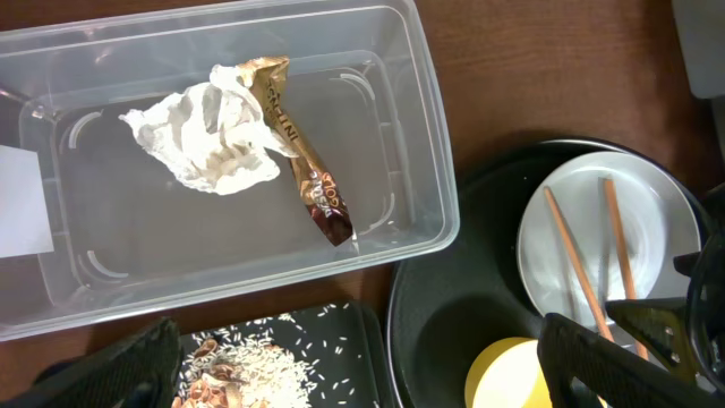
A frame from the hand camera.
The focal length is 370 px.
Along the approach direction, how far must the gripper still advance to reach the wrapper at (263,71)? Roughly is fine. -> 10 inches
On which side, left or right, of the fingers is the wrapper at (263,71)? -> left
